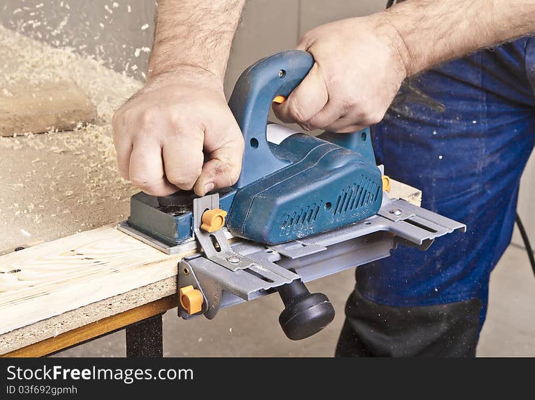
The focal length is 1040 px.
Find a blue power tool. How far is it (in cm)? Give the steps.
Pixel: (282, 210)
Opposite edges: (168, 252), (382, 174)
Apparent size = √((382 - 168)² + (252 - 174)²) = 228 px
Real size ≈ 19.1 cm
Depth = focal length · real size / apparent size = 1040 · 19.1 / 228 = 87.1 cm
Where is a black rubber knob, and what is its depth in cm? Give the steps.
Pixel: (303, 311)
Opposite edges: (286, 284), (317, 332)
Apparent size = √((317 - 286)² + (332 - 284)²) = 57 px
Real size ≈ 4.5 cm
Depth = focal length · real size / apparent size = 1040 · 4.5 / 57 = 82.1 cm
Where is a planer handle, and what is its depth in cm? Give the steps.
Pixel: (259, 106)
Opposite edges: (239, 187), (281, 52)
Apparent size = √((281 - 239)² + (187 - 52)²) = 141 px
Real size ≈ 11.9 cm
Depth = focal length · real size / apparent size = 1040 · 11.9 / 141 = 87.8 cm
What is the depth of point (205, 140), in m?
0.85
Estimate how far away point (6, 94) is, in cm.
120.6
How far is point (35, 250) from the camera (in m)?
0.86
